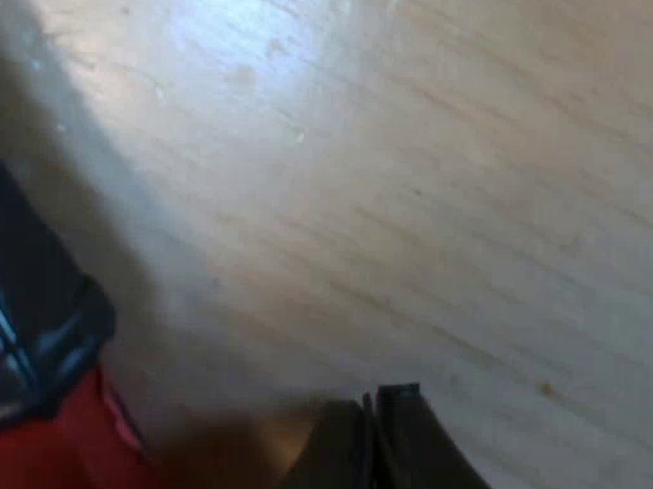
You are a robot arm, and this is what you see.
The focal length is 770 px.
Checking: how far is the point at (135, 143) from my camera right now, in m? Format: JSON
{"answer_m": 0.111}
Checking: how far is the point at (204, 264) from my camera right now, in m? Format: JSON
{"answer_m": 0.116}
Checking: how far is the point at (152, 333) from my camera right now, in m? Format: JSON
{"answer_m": 0.121}
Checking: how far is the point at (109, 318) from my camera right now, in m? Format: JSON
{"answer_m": 0.110}
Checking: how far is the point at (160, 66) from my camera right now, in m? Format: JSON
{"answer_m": 0.107}
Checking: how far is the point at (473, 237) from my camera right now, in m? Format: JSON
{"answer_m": 0.113}
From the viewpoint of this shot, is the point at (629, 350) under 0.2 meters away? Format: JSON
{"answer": true}
